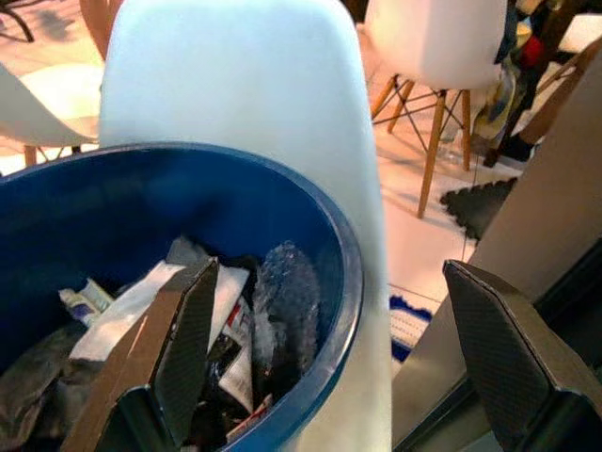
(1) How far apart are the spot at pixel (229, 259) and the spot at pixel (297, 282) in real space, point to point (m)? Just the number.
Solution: 0.093
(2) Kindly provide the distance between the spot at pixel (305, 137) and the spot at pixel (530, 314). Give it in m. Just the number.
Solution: 0.358
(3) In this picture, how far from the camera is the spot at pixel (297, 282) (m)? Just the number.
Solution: 0.336
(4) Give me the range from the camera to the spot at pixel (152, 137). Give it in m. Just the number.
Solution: 0.449
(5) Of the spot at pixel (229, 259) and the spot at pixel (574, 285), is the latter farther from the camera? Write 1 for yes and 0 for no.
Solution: 0
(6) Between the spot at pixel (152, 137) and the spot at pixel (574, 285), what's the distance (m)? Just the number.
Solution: 0.426
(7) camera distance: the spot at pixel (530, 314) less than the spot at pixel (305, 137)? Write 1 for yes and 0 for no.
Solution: 1
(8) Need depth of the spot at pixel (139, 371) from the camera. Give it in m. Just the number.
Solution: 0.070
